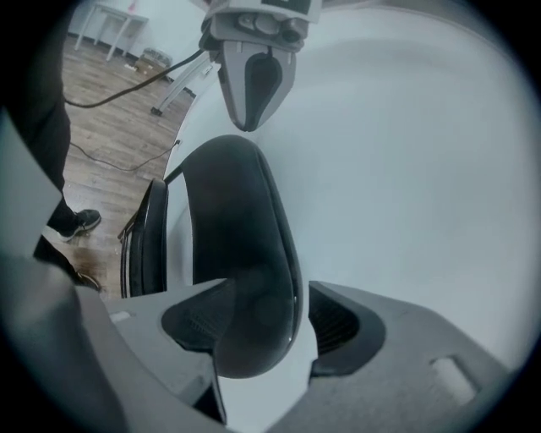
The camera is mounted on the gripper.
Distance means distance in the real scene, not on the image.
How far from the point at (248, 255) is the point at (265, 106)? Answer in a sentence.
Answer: In the real scene, the point at (265, 106) and the point at (248, 255) are separated by 17.9 cm, point to point.
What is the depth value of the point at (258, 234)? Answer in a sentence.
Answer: The camera is separated from the point at (258, 234) by 11.5 cm.
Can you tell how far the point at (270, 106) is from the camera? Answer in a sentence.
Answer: The depth of the point at (270, 106) is 13.7 cm.
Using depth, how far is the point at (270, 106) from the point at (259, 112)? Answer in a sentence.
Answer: Going straight from the point at (270, 106) to the point at (259, 112) covers 1.8 cm.
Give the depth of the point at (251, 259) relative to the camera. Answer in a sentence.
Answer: Relative to the camera, the point at (251, 259) sits at a depth of 11.4 cm.
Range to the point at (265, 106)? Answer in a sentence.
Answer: The depth of the point at (265, 106) is 13.4 cm.
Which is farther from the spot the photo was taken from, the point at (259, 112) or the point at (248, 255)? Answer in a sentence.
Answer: Comparing how far the point at (259, 112) and the point at (248, 255) are from the camera, the farther is the point at (259, 112).
